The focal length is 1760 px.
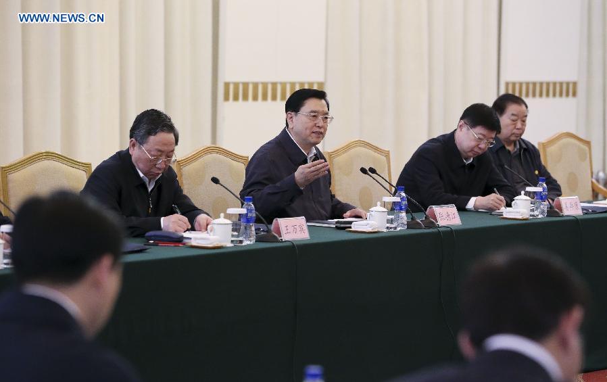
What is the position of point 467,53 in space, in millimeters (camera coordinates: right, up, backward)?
(1211, 1019, -13000)

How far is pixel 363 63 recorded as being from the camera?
12.0 meters

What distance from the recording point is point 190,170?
307 inches

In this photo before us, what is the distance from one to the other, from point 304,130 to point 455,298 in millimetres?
1243

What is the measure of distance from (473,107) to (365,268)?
8.04 feet

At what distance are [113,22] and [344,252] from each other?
4117 millimetres

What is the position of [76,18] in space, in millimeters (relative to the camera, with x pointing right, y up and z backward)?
(-1219, 926, -9457)

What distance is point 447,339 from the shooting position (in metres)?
6.54

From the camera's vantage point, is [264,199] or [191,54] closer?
[264,199]

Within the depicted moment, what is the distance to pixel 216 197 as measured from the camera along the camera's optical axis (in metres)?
7.84

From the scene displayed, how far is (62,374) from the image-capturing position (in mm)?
1977

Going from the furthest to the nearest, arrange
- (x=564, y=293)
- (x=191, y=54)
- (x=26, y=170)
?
1. (x=191, y=54)
2. (x=26, y=170)
3. (x=564, y=293)

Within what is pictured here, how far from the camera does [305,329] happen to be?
5.68m

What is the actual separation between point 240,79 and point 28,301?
8721 mm

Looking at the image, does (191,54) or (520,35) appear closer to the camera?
(191,54)

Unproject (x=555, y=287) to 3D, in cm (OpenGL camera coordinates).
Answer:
(29, -11, -204)

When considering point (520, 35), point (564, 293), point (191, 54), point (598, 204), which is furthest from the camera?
point (520, 35)

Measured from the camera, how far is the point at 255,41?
10.9 m

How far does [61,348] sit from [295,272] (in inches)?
143

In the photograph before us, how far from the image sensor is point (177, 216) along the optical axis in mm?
6185

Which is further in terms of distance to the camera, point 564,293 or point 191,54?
point 191,54

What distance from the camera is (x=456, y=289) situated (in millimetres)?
6596

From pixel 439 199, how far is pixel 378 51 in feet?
13.3
